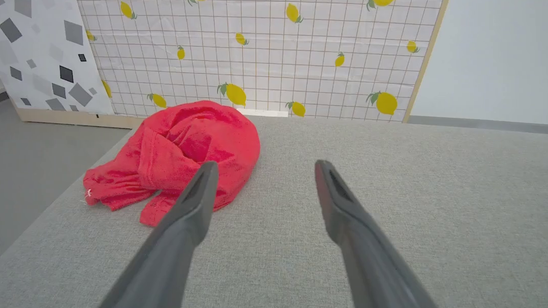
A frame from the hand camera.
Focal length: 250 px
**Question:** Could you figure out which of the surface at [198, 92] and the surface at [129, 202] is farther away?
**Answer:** The more distant is the surface at [198, 92].

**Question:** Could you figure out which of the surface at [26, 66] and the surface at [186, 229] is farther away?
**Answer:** The more distant is the surface at [26, 66].

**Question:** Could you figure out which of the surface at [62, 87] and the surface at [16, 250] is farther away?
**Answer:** The more distant is the surface at [62, 87].

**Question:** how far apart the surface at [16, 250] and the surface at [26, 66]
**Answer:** Estimated: 115.5 centimetres.

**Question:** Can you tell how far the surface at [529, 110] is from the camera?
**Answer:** It's 110.7 centimetres away.

